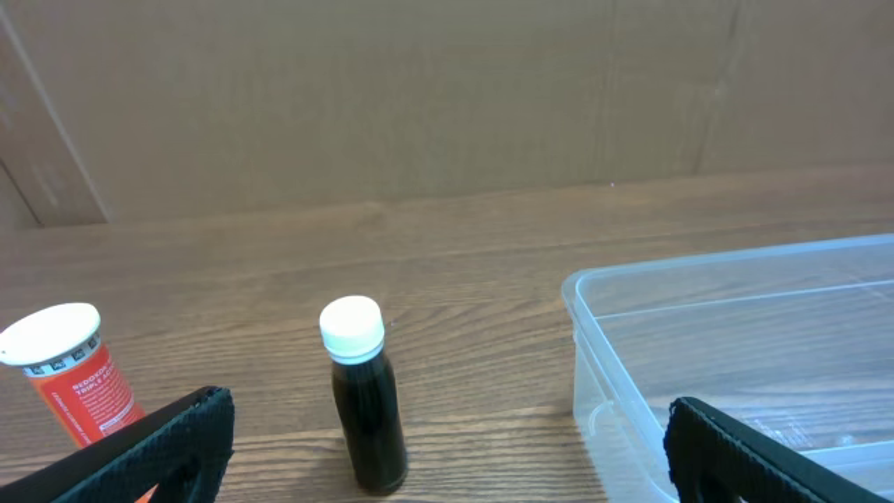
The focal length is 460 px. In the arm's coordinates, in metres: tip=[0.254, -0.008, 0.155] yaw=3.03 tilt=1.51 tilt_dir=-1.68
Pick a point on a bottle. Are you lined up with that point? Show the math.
Bottle: pixel (352, 327)
Spot straight below the gripper: below the image
Offset right in the image ≈ -0.046 m
Offset up in the image ≈ 0.097 m
Image right, in the arm's axes = (cos(yaw), sin(yaw)) = (cos(3.03), sin(3.03)) = (-0.994, 0.111)
Image up, in the arm's axes = (-sin(yaw), cos(yaw)) = (-0.111, -0.994)
Move = offset right · image right + offset up · image up = -0.046 · (-0.994, 0.111) + 0.097 · (-0.111, -0.994) = (0.035, -0.102) m
Goal = tip + move = (0.254, -0.008) + (0.035, -0.102) = (0.289, -0.110) m
Distance to move = √(0.035² + (-0.102)²) = 0.108 m
Lined up (within 0.02 m)? 0.108 ≥ 0.02, so no
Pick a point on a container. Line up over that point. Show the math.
Container: pixel (752, 329)
Spot straight below the gripper: below the image
Offset right in the image ≈ 0.184 m
Offset up in the image ≈ 0.153 m
Image right, in the arm's axes = (cos(yaw), sin(yaw)) = (cos(3.03), sin(3.03)) = (-0.994, 0.111)
Image up, in the arm's axes = (-sin(yaw), cos(yaw)) = (-0.111, -0.994)
Move = offset right · image right + offset up · image up = 0.184 · (-0.994, 0.111) + 0.153 · (-0.111, -0.994) = (-0.200, -0.132) m
Goal = tip + move = (0.254, -0.008) + (-0.200, -0.132) = (0.054, -0.140) m
Distance to move = √((-0.200)² + (-0.132)²) = 0.240 m
Lined up before the move (within 0.02 m)? 0.240 ≥ 0.02, so no
